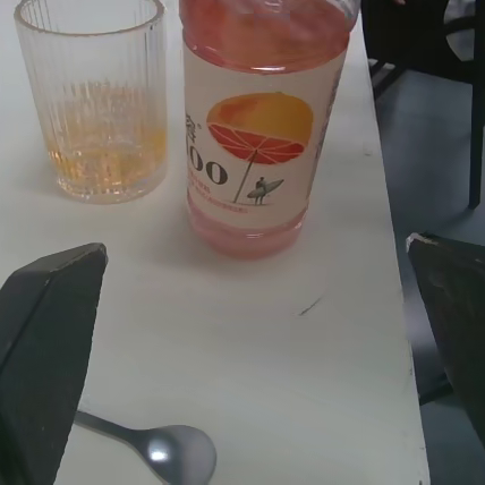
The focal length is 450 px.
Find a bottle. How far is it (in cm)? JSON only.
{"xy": [269, 8], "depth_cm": 15.3}
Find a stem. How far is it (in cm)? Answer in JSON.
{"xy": [256, 150], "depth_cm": 18.0}
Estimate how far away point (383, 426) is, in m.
0.172
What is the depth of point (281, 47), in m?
0.157
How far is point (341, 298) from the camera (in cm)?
21.6
